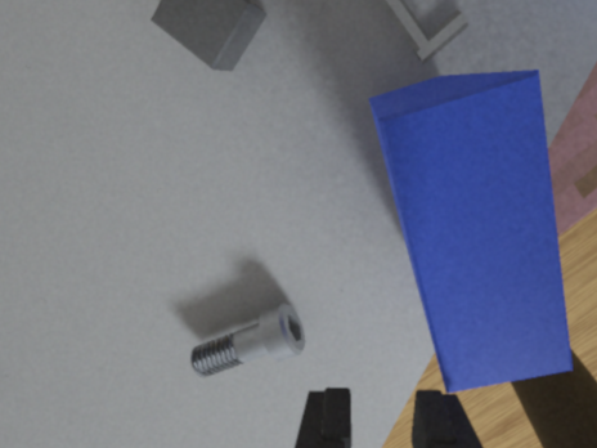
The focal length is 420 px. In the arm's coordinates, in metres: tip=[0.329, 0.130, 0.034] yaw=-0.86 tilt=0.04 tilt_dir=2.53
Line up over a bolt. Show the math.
Bolt: pixel (252, 343)
Going straight down, the gripper lands at: (371, 253)
Gap right in the image ~ -0.052 m
Gap up in the image ~ -0.038 m
Image right, in the arm's axes = (cos(yaw), sin(yaw)) = (cos(-0.86), sin(-0.86)) = (0.652, -0.758)
Image up, in the arm's axes = (-sin(yaw), cos(yaw)) = (0.758, 0.652)
Move = gap right * image right + gap up * image up = -0.052 * (0.652, -0.758) + (-0.038) * (0.758, 0.652) = (-0.063, 0.015) m
Goal = tip + move = (0.329, 0.130) + (-0.063, 0.015) = (0.266, 0.145) m
Length of the move = sqrt((-0.063)**2 + 0.015**2) = 0.065 m
Lined up to begin with (within 0.02 m)? 0.065 >= 0.02, so no
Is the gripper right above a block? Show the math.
Block: pixel (207, 14)
Going straight down, the gripper lands at: (371, 253)
Gap right in the image ~ -0.058 m
Gap up in the image ~ 0.091 m
Image right, in the arm's axes = (cos(yaw), sin(yaw)) = (cos(-0.86), sin(-0.86)) = (0.652, -0.758)
Image up, in the arm's axes = (-sin(yaw), cos(yaw)) = (0.758, 0.652)
Move = gap right * image right + gap up * image up = -0.058 * (0.652, -0.758) + 0.091 * (0.758, 0.652) = (0.031, 0.103) m
Goal = tip + move = (0.329, 0.130) + (0.031, 0.103) = (0.360, 0.233) m
Length of the move = sqrt(0.031**2 + 0.103**2) = 0.108 m
Lined up (within 0.02 m)? 0.108 >= 0.02, so no
